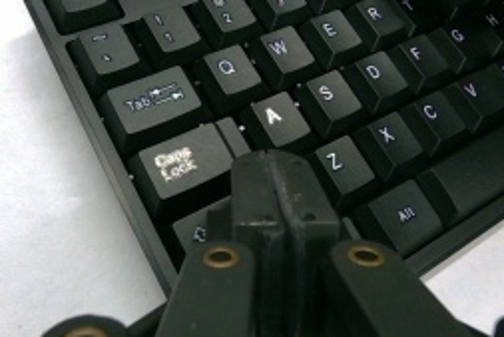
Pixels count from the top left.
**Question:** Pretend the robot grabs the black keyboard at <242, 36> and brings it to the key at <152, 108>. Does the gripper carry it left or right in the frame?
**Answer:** left

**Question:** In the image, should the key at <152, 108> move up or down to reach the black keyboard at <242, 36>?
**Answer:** up

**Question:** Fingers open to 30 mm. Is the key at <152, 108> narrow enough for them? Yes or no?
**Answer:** yes

